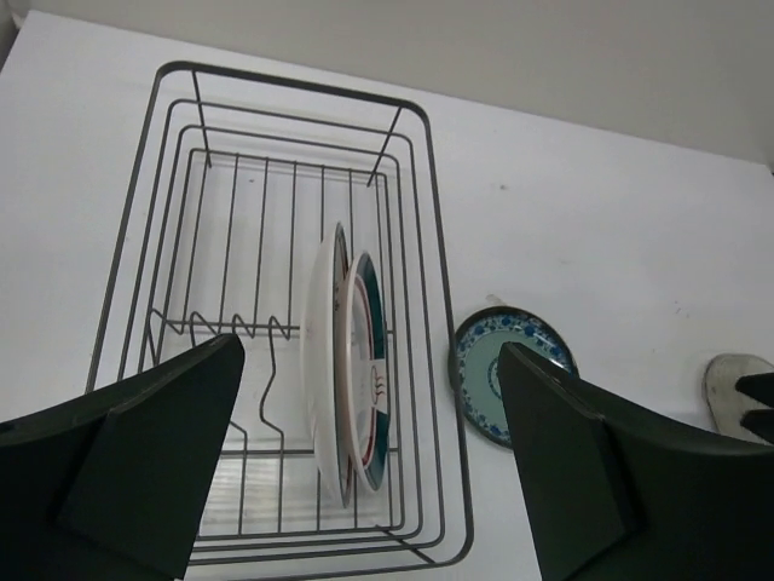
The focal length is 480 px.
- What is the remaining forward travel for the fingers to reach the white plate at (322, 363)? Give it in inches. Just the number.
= 2.3
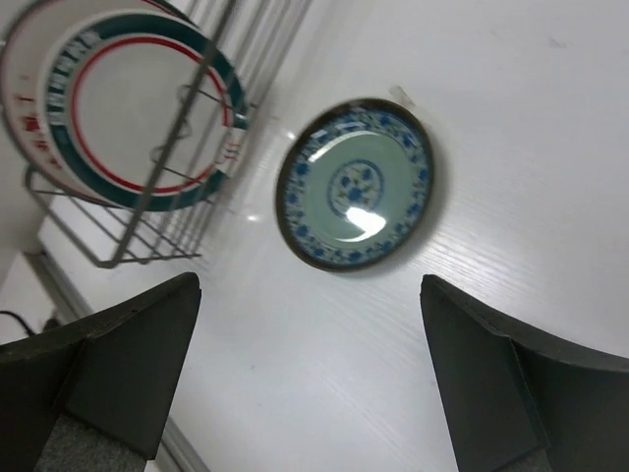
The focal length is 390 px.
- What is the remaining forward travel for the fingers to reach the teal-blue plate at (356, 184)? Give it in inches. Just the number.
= 6.5
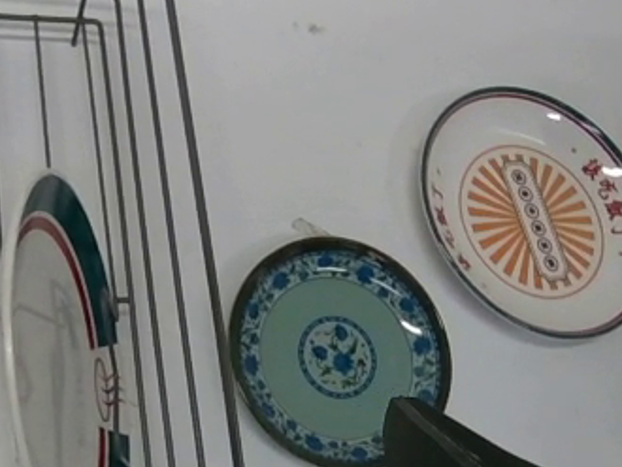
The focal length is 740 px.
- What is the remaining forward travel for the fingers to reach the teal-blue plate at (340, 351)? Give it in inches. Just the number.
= 8.1
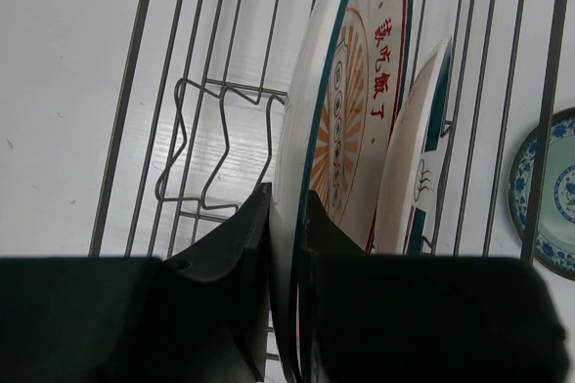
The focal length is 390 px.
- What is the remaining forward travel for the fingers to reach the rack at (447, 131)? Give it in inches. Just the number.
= 5.7
